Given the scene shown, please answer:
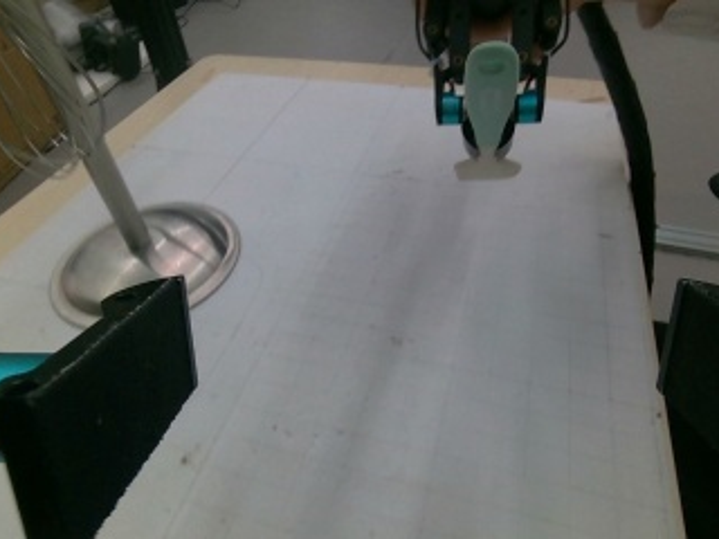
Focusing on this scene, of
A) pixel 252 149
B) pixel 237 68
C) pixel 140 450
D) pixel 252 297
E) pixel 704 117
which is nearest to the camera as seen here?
pixel 140 450

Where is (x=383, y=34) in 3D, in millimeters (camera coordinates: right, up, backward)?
(116, 1139, -2352)

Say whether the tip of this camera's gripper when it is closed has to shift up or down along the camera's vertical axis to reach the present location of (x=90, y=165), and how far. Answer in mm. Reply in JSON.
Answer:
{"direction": "up", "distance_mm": 77}

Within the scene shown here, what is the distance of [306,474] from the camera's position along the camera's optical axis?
10.54 inches

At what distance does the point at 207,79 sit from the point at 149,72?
1.751 metres

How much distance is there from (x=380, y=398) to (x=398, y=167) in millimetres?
254

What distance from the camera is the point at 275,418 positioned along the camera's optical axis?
0.294 metres

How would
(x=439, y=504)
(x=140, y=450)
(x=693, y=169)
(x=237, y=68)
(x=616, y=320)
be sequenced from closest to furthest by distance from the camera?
(x=140, y=450)
(x=439, y=504)
(x=616, y=320)
(x=237, y=68)
(x=693, y=169)

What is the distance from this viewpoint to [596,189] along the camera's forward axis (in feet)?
1.422

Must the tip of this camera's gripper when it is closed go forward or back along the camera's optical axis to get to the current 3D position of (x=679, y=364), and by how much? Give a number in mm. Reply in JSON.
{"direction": "back", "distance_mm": 23}

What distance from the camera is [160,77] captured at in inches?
53.82

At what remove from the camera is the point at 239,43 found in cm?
236.2

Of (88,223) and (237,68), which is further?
(237,68)

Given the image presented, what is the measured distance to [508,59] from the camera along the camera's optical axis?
215 mm

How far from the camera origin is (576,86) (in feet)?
1.965

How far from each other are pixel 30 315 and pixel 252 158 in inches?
9.51

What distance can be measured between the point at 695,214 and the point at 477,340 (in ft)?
4.372

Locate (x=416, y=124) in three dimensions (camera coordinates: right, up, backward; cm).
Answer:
(6.4, 16.0, -53.5)

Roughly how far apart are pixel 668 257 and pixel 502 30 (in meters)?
1.158

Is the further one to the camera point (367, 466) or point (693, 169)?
point (693, 169)

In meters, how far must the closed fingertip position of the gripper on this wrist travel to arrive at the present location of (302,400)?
0.207

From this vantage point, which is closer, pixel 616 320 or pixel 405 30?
pixel 616 320

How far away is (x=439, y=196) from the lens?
44.0 centimetres

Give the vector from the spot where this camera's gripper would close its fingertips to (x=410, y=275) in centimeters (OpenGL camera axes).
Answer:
(2.5, 0.3, -25.9)

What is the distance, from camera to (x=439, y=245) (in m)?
0.393

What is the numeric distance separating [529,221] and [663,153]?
1456mm

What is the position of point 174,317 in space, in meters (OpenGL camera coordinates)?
(-0.035, -0.009, -0.093)
